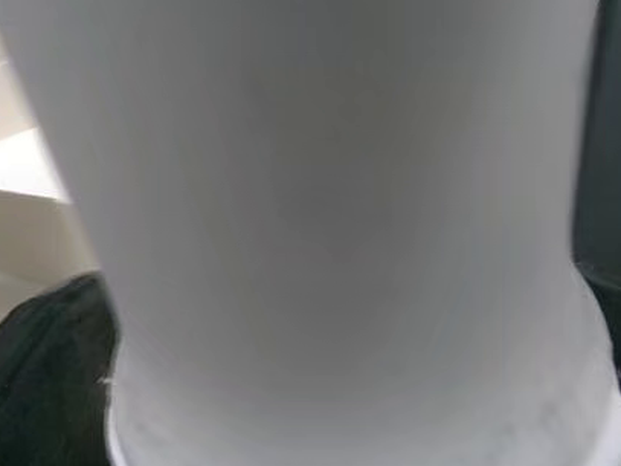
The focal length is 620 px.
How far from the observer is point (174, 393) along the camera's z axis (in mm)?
62

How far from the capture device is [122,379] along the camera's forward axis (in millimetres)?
68

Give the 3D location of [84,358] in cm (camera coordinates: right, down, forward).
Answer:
(-2.5, 1.4, 6.8)

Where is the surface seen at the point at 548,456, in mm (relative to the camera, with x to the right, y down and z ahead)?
(22, 21, 59)

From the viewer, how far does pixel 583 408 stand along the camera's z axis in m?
0.062

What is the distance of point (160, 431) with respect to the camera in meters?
0.063

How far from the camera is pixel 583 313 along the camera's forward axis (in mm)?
66

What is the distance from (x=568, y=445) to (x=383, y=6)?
44 millimetres

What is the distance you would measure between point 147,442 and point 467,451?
1.28 inches

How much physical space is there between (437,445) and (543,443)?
1.1cm

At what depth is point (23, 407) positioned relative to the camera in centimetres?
5.9

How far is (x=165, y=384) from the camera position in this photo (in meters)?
0.063

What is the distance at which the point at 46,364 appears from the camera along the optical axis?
0.064 meters

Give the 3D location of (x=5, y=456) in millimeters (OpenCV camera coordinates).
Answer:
(-29, 21, 56)

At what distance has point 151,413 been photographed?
0.064 m
